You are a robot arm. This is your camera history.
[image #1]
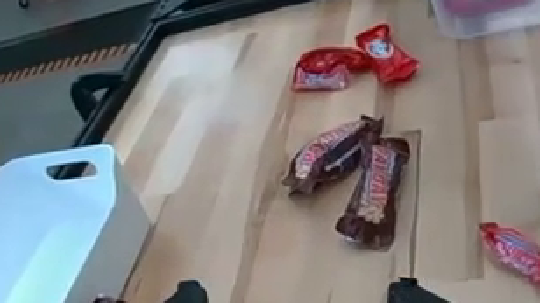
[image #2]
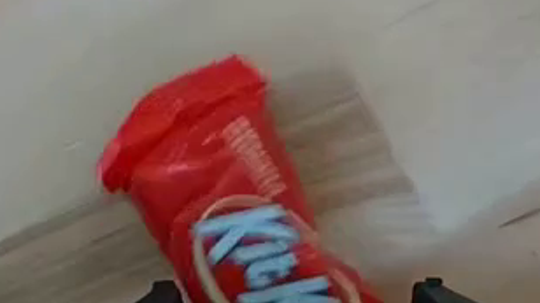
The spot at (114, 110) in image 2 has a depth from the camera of 12.0 cm.
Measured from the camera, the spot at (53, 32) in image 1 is 388.5 cm away.
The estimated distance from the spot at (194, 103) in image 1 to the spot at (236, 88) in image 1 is 5.0 cm.
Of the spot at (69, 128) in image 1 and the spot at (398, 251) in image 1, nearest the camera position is the spot at (398, 251) in image 1.
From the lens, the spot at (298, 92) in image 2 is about 11.9 cm away.
